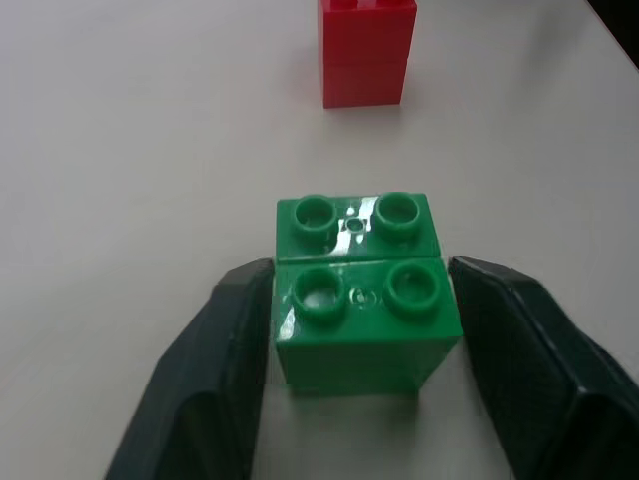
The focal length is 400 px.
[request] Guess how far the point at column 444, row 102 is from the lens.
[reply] About 0.156 meters.
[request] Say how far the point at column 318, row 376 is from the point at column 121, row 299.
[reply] About 0.063 meters.
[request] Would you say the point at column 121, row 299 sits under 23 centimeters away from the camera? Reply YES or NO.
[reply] YES.
